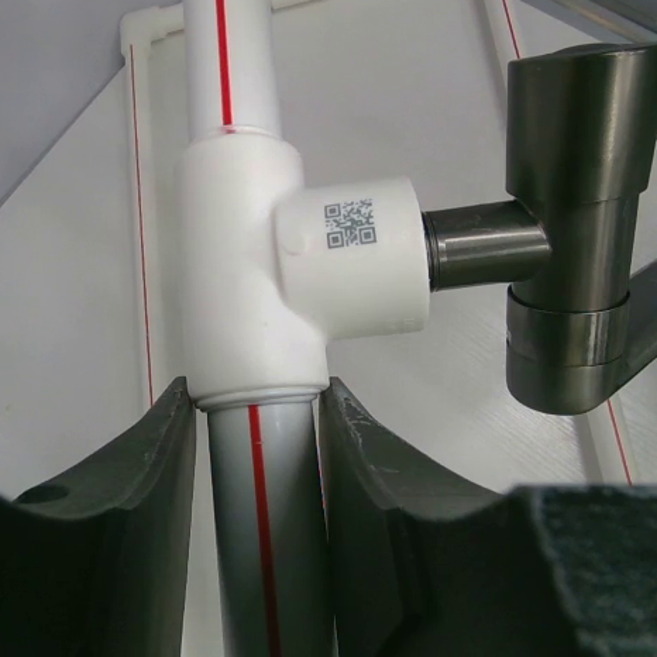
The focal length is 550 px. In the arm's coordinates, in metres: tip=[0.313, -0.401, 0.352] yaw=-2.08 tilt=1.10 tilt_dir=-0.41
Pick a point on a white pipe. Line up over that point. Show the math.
White pipe: at (601, 427)
Spot straight below the gripper: (263, 388)
Error right in the image ≈ 0.196 m
Error up in the image ≈ -0.008 m
Image right, in the arm's axes = (cos(yaw), sin(yaw)) = (cos(-2.08), sin(-2.08)) = (-0.487, -0.873)
Image up, in the arm's axes = (-sin(yaw), cos(yaw)) = (0.873, -0.487)
Move = error right × image right + error up × image up = 0.196 × (-0.487, -0.873) + (-0.008) × (0.873, -0.487) = (-0.102, -0.167) m
Target = tip + move = (0.313, -0.401) + (-0.102, -0.167) = (0.211, -0.568) m
Length of the move = √((-0.102)² + (-0.167)²) = 0.196 m
Lined up before the move (within 0.02 m)? 0.196 ≥ 0.02, so no
